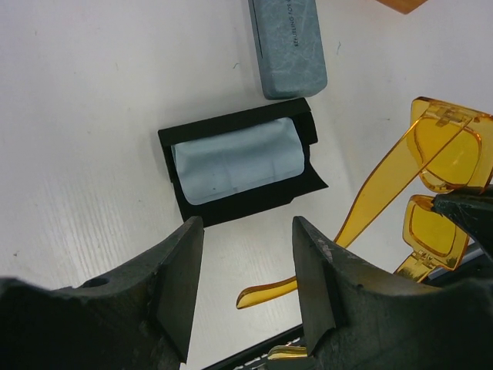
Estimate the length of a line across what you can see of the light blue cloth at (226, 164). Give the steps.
Real span ≈ 13.9 cm
Opposite edges: (179, 176), (301, 146)
Span in pixels = sqrt((301 - 179)^2 + (176 - 146)^2) = 126 px
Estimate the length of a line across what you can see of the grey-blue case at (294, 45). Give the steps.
Real span ≈ 7.1 cm
Opposite edges: (256, 51), (321, 41)
Span in pixels = sqrt((321 - 256)^2 + (51 - 41)^2) = 66 px
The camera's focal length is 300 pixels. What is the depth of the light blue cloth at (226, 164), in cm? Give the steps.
Distance from the camera = focal length * real span / span in pixels = 300 * 13.9 / 126 = 33.1 cm
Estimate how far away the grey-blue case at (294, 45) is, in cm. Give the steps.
Distance from the camera = focal length * real span / span in pixels = 300 * 7.1 / 66 = 32.3 cm
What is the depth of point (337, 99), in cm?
36.8
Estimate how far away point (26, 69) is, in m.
0.27
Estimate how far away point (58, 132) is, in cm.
28.0
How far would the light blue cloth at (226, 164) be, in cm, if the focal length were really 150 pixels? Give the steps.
Distance from the camera = focal length * real span / span in pixels = 150 * 13.9 / 126 = 16.5 cm
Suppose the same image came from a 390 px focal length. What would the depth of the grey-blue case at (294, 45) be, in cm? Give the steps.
Distance from the camera = focal length * real span / span in pixels = 390 * 7.1 / 66 = 42.0 cm
